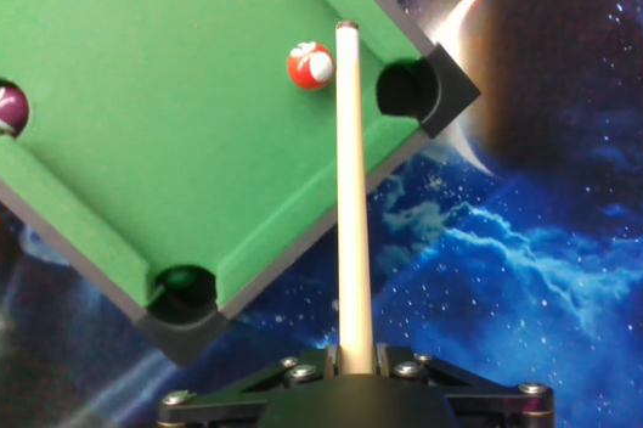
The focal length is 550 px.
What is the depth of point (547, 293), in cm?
40.6
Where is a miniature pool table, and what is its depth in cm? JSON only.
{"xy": [156, 148], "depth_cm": 30.9}
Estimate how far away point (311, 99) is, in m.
0.315
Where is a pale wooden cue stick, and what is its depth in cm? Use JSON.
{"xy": [351, 198], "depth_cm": 18.1}
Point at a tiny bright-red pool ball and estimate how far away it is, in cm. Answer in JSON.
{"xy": [310, 65], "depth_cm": 29.1}
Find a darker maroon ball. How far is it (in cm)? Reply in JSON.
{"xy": [5, 108], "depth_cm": 30.0}
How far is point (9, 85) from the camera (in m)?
0.302
